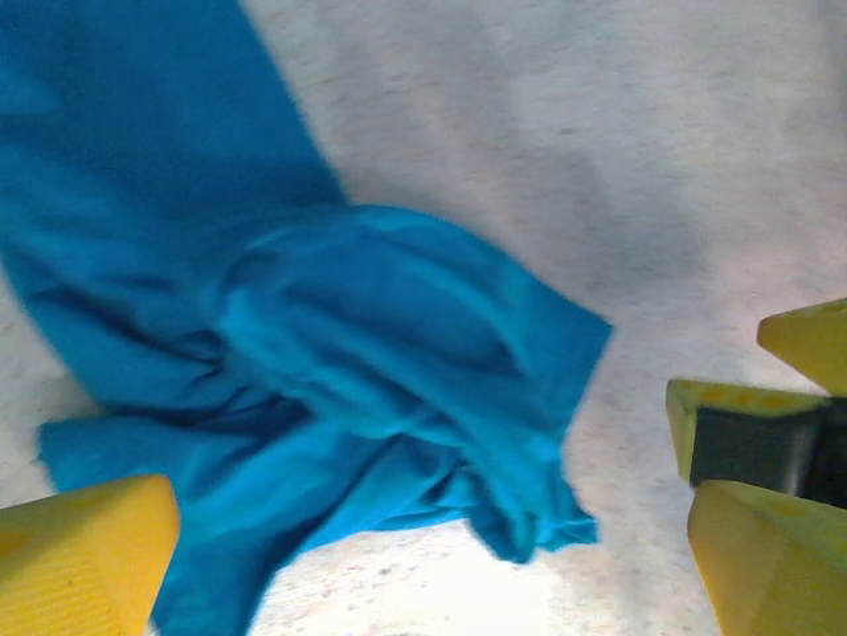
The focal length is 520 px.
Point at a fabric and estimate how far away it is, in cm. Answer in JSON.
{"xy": [334, 370], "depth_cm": 19.3}
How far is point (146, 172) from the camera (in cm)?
23.2
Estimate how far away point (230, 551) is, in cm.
23.2
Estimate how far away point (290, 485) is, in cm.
21.5
